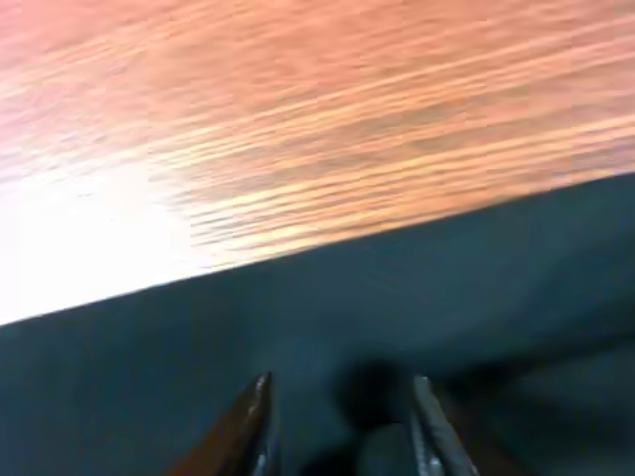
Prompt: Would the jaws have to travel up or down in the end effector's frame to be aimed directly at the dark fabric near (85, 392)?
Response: down

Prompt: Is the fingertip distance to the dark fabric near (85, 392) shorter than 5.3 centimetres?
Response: no

